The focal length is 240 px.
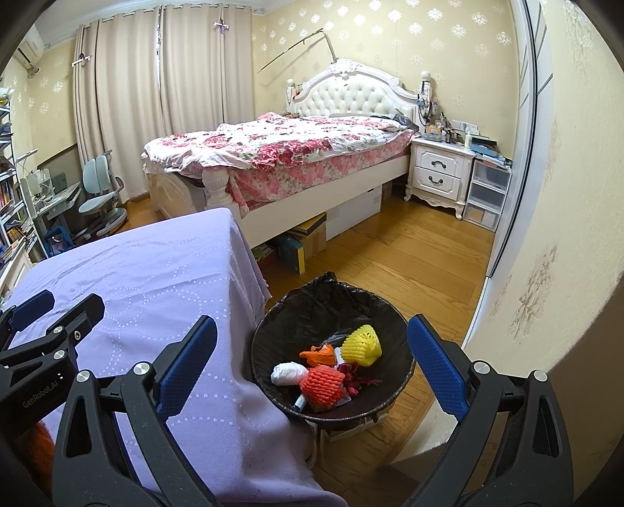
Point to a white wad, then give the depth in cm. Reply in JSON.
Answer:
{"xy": [289, 373], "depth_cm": 35.1}

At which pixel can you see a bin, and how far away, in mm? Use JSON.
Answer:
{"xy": [312, 304], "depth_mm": 470}

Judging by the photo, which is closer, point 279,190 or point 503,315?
point 503,315

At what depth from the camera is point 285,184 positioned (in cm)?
99.2

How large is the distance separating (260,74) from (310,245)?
3100 mm

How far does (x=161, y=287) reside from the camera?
29.9 centimetres

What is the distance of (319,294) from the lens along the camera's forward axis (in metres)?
0.472

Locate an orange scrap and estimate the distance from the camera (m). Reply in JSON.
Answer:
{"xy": [322, 353], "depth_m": 0.422}

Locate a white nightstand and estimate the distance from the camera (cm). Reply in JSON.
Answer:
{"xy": [441, 172], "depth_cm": 161.3}

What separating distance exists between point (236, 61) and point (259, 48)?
48.3 cm

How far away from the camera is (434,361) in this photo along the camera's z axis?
0.255ft

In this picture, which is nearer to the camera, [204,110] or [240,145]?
[240,145]

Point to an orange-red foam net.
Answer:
(322,384)

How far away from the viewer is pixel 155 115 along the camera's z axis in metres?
2.063

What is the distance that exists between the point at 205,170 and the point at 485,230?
75.83 inches

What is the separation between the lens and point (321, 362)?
0.418 meters

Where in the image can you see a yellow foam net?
(363, 343)

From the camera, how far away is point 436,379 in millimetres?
74

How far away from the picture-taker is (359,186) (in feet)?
4.687

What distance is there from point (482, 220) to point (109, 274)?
7.024 feet

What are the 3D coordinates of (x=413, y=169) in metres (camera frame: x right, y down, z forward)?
(0.824, -0.679, 1.778)

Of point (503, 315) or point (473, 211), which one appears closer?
point (503, 315)

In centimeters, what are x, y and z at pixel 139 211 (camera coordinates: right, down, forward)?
(-191.2, -44.2, 213.0)
